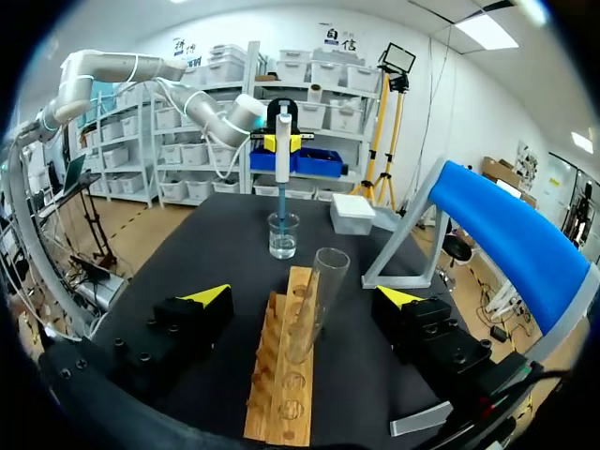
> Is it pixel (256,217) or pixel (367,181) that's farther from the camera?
pixel (367,181)
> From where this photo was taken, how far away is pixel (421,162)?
2154 millimeters
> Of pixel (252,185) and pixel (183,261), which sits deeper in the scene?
pixel (252,185)
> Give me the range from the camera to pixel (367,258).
446 millimeters
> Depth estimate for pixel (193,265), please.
362 millimeters
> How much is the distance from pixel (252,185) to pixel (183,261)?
1723 millimeters
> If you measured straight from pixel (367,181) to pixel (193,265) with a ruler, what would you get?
1620 millimeters
